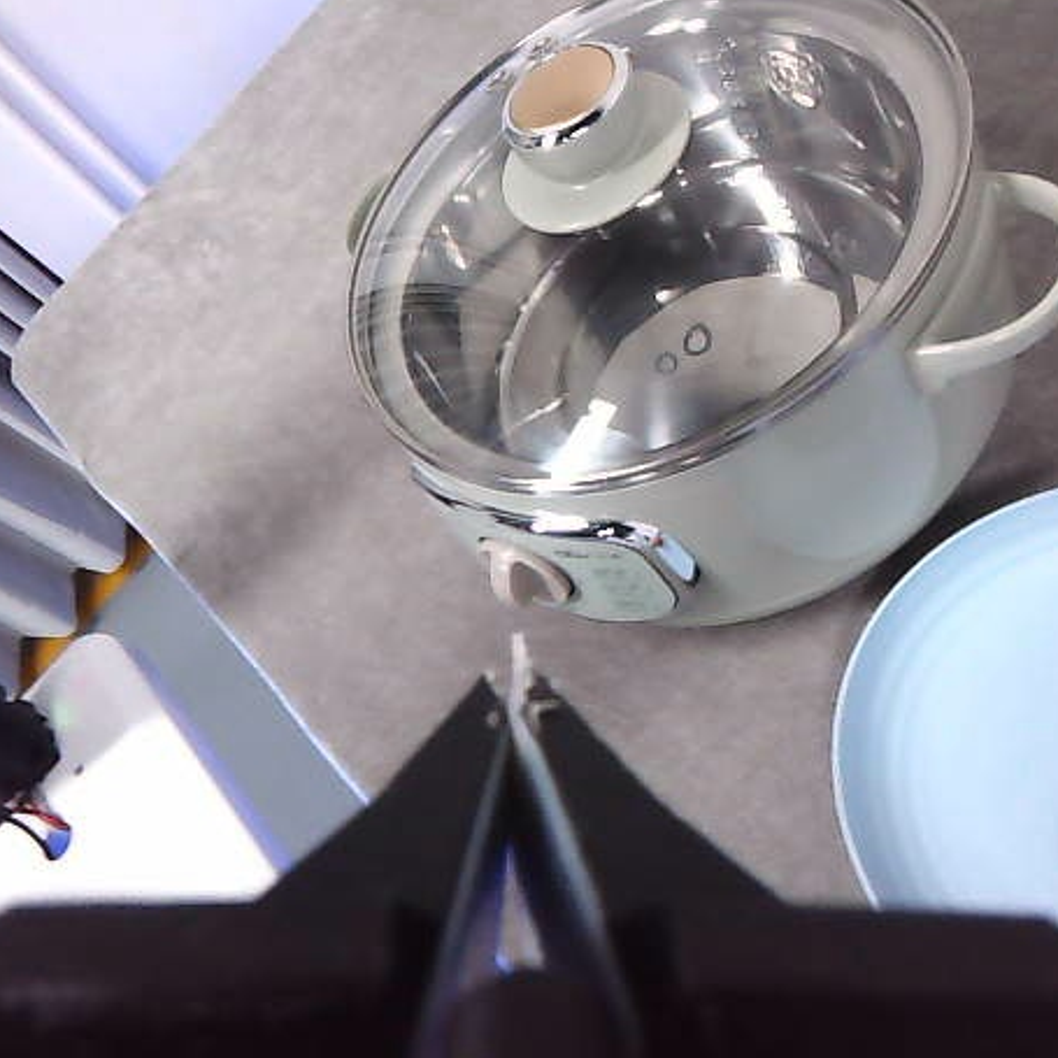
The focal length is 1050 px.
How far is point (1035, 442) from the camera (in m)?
0.418
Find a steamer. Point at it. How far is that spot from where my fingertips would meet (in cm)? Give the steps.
Where the fingertips would meet: pixel (512, 699), depth ≈ 13.4 cm
Steamer: pixel (845, 477), depth ≈ 35.0 cm
Ahead = object depth - fingertip depth = 35.0 - 13.4 = 21.6 cm
Right of the fingertips ≈ 11.1 cm
Down from the fingertips ≈ -3.2 cm
Straight-line distance = √(ahead² + right² + down²) = √(21.6² + 11.1² + (-3.2)²) = 24.5 cm
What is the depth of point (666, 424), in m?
0.471
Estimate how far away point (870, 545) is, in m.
0.383
